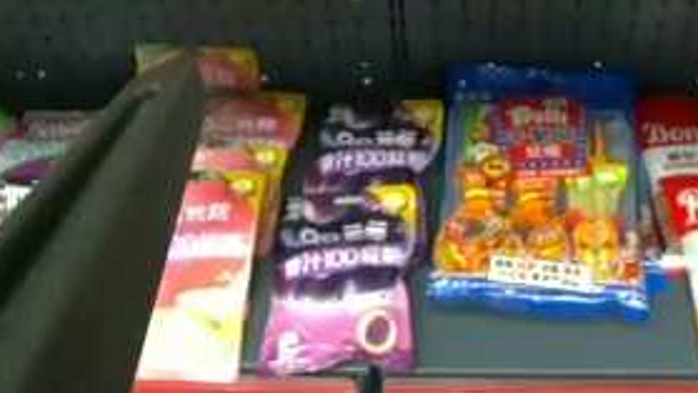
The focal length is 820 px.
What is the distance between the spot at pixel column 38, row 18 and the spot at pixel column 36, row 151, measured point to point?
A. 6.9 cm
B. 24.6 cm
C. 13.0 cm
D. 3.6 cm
C. 13.0 cm
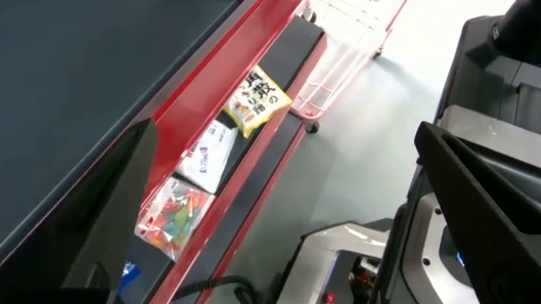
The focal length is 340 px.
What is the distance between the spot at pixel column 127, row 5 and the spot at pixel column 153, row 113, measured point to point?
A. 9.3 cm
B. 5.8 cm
A. 9.3 cm
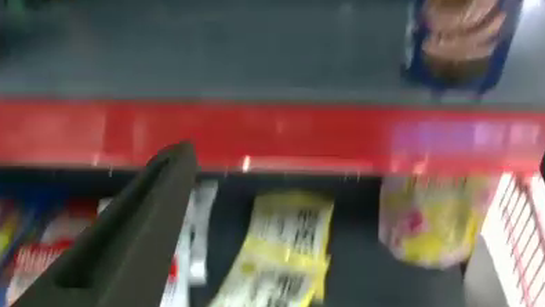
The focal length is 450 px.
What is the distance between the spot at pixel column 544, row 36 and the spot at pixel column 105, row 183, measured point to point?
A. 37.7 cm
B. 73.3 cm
B. 73.3 cm
